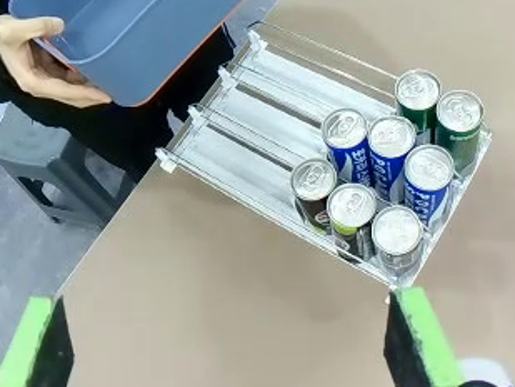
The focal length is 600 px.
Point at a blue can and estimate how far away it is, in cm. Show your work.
Position in the image: (429, 165)
Edges: (405, 185), (449, 185)
Apparent size = 449 - 405 = 44 px
Real size ≈ 4.5 cm
Distance = focal length · real size / apparent size = 600 · 4.5 / 44 = 61.4 cm
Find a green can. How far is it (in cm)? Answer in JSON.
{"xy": [457, 127], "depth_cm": 60.5}
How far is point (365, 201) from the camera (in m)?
0.61
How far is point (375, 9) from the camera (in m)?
0.88
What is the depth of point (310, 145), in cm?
79.6
